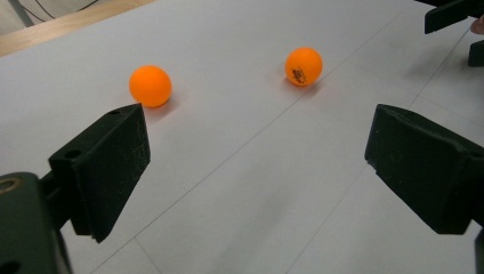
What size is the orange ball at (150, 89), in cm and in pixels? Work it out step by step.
Real span ≈ 3.9 cm
Opposite edges: (150, 65), (150, 106)
Span in the image = 106 − 65 = 41 px
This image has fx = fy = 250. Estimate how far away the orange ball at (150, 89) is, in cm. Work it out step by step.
Distance from the camera = focal length × real span / span in the image = 250 × 3.9 / 41 = 23.8 cm
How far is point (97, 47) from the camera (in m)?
0.317
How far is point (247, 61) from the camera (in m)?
0.307
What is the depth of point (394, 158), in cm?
8.2
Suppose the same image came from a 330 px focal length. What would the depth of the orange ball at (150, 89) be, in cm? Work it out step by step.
Distance from the camera = focal length × real span / span in the image = 330 × 3.9 / 41 = 31.4 cm
